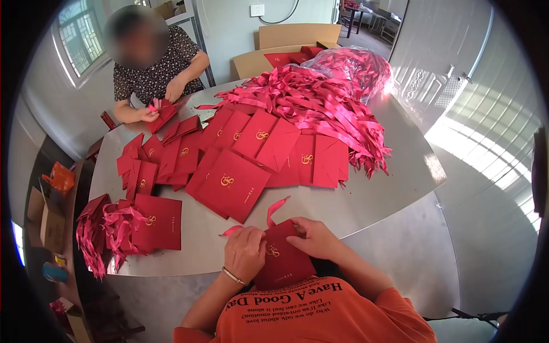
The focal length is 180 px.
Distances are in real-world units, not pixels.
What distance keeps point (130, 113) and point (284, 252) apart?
0.838 m

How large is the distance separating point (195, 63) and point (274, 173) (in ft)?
2.296

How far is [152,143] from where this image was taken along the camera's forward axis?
50.5 centimetres

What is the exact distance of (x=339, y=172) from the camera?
444 millimetres

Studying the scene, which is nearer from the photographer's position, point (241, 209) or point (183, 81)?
point (241, 209)

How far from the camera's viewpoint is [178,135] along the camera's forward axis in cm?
46.6

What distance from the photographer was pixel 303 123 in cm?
48.0

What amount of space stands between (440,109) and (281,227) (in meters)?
1.594

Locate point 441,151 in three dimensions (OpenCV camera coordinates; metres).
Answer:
(1.477, -0.202, 1.064)

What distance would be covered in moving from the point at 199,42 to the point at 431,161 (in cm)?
145.6

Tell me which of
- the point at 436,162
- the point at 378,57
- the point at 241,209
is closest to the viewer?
the point at 241,209

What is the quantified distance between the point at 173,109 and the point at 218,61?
743 mm

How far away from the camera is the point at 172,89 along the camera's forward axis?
0.566 meters

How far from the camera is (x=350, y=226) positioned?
0.458 m

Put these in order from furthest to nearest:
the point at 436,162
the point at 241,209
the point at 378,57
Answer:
the point at 378,57 → the point at 436,162 → the point at 241,209

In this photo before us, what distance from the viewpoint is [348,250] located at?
0.293m

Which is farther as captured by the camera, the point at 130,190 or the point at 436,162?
the point at 436,162

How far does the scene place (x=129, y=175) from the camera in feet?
1.414

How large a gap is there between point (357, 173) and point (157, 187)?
1.981 ft

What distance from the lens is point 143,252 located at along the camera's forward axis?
342mm

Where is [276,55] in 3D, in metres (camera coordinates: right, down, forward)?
(-0.014, -0.725, 0.904)

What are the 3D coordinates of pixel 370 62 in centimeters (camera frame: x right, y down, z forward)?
(38.2, -46.1, 54.8)

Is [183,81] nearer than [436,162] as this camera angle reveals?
No
